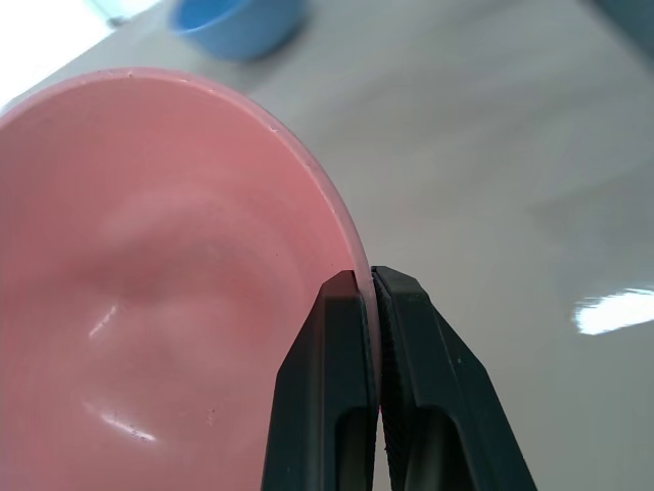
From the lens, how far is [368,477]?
63 millimetres

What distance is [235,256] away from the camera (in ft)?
0.42

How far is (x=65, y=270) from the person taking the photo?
14.1cm

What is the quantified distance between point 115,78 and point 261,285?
0.07 m

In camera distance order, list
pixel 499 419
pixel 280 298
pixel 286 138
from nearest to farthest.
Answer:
1. pixel 499 419
2. pixel 286 138
3. pixel 280 298

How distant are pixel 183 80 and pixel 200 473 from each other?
0.384 feet

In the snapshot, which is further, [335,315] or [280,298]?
[280,298]

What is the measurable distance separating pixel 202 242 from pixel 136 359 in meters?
0.05

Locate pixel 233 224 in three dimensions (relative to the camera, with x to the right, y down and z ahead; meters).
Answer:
(-0.029, -0.007, 0.127)

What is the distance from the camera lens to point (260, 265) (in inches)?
4.99

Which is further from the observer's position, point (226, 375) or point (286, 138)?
point (226, 375)

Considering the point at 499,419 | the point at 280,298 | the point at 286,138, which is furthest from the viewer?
the point at 280,298

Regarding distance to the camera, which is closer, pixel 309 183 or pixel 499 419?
pixel 499 419

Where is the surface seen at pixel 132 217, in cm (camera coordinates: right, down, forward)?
(-6.6, -1.0, 13.6)

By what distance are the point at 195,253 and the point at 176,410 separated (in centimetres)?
5.4

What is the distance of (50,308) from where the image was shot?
14.1 centimetres

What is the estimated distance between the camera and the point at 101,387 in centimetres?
14.0

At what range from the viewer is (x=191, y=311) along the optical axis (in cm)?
13.7

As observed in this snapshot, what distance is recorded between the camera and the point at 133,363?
0.14 m

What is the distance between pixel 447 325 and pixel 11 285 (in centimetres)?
14.6

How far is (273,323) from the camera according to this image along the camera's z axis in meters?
0.13

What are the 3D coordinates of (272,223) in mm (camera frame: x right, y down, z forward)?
(-16, -7, 120)
